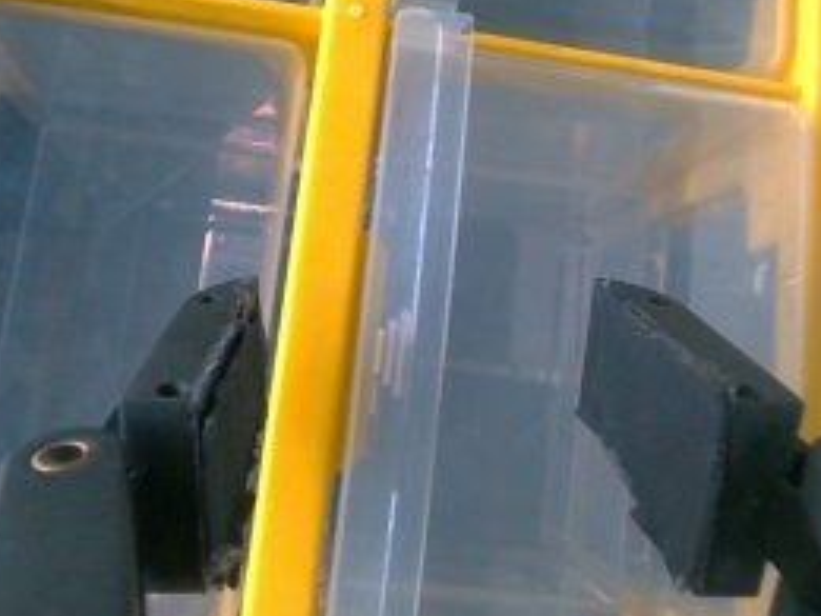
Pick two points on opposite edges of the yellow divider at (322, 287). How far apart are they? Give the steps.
True size: about 1.2 cm
Opposite edges: (289, 284), (358, 292)
Size in pixels = sqrt((358 - 289)^2 + (292 - 284)^2) = 69 px
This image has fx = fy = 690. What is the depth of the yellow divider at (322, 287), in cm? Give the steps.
Distance from the camera = focal length * true size / size in pixels = 690 * 1.2 / 69 = 12.0 cm
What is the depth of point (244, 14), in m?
0.129
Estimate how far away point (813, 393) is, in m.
0.125
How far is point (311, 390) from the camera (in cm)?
11.8
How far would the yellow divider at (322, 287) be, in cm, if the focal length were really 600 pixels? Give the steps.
Distance from the camera = focal length * true size / size in pixels = 600 * 1.2 / 69 = 10.4 cm
